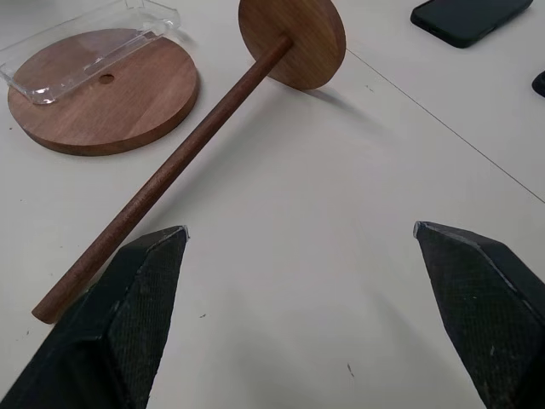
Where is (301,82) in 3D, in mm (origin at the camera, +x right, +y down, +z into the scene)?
(28, -100, 274)

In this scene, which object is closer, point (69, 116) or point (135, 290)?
point (135, 290)

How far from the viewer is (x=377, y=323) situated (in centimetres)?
16.8

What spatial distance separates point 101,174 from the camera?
227 millimetres

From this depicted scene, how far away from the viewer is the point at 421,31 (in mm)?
360

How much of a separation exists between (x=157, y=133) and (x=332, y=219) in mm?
138

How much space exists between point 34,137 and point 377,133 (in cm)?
25.3

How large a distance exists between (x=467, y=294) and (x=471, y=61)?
34.8cm

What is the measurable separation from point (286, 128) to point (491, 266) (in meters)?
0.209

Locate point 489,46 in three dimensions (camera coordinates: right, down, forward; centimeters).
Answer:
(23.5, -16.9, 35.4)

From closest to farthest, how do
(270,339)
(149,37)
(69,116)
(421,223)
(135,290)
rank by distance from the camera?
(135,290) < (421,223) < (270,339) < (69,116) < (149,37)

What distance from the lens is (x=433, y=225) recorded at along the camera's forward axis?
9.8 centimetres

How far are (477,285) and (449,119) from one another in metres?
0.256

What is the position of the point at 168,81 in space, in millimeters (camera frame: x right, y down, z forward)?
(-79, -98, 265)

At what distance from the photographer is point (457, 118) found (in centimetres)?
28.7

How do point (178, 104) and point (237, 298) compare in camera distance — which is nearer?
point (237, 298)

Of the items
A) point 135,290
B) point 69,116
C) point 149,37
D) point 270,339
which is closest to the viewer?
point 135,290

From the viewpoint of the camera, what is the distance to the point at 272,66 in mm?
235

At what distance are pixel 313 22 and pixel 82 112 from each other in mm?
176

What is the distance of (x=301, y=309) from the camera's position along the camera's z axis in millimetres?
180

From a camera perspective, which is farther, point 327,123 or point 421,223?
point 327,123

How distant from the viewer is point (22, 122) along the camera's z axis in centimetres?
23.3

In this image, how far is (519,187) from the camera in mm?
245
